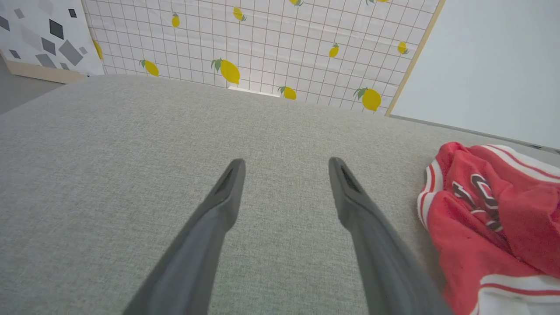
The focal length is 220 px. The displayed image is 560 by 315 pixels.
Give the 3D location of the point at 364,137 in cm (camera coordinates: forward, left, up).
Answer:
(30.6, -12.4, 1.8)

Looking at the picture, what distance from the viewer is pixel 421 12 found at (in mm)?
676

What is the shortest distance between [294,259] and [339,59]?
2.598 feet

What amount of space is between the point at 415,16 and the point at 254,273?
88.6 centimetres

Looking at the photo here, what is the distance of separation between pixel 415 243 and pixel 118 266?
0.748ft

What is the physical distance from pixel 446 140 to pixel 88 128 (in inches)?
19.91

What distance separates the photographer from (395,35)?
28.55 inches

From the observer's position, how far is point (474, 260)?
0.139 meters

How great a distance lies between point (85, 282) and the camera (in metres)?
0.127

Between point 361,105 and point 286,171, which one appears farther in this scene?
point 361,105

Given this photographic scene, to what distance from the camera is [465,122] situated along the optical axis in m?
1.079

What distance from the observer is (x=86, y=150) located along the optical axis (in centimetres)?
21.3

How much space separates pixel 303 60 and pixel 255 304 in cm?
81.5

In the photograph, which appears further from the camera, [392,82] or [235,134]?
[392,82]

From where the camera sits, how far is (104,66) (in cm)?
91.1

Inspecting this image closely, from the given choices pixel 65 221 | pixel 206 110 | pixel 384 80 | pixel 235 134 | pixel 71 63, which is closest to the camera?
pixel 65 221

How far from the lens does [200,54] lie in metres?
0.840

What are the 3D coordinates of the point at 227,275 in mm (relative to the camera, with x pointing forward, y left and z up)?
(142, 35, -86)

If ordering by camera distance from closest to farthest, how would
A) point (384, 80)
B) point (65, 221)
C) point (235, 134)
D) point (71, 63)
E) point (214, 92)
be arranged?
point (65, 221) < point (235, 134) < point (214, 92) < point (384, 80) < point (71, 63)

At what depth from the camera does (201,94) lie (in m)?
0.351

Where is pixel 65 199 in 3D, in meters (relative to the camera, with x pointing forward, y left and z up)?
(0.168, 0.175, -0.041)

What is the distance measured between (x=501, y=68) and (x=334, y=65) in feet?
2.610
